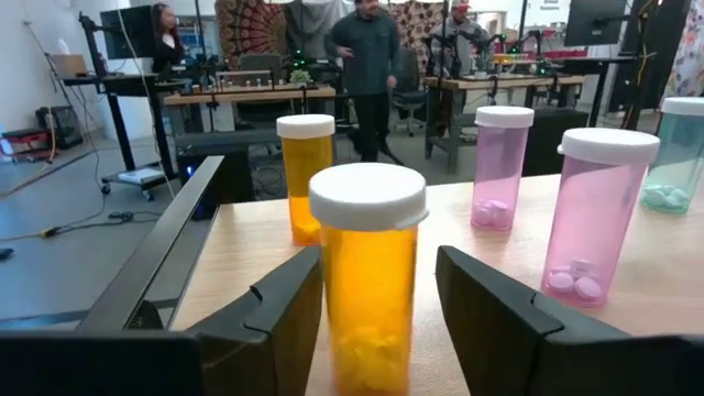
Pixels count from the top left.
- Horizontally speaking, is the pink bottle at [504, 121] between the orange medicine bottle at [367, 196] and the left edge of the image?
- No.
- If the orange medicine bottle at [367, 196] were shoved straight toward the pink bottle at [504, 121], which way would it slide in the camera's view, right or left?
- Right.
- To get the pink bottle at [504, 121] sharp after focusing on the orange medicine bottle at [367, 196], would the focus have to move farther out?
- Yes.
